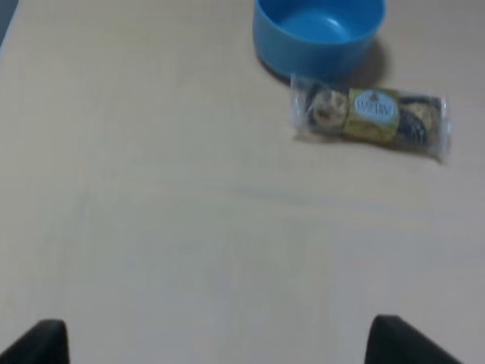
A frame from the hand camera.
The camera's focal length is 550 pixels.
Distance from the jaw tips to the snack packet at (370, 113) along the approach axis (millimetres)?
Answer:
312 mm
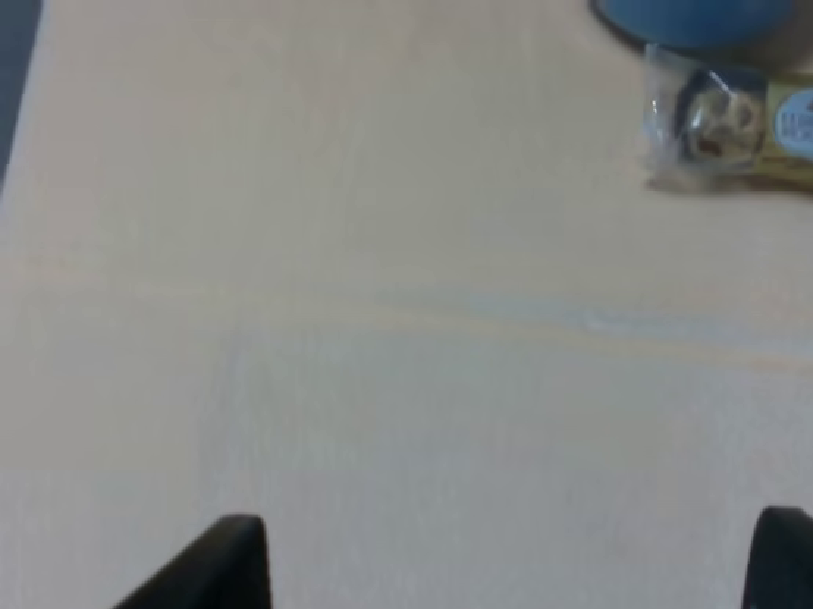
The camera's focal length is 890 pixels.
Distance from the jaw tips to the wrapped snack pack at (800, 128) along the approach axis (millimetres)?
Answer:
206 mm
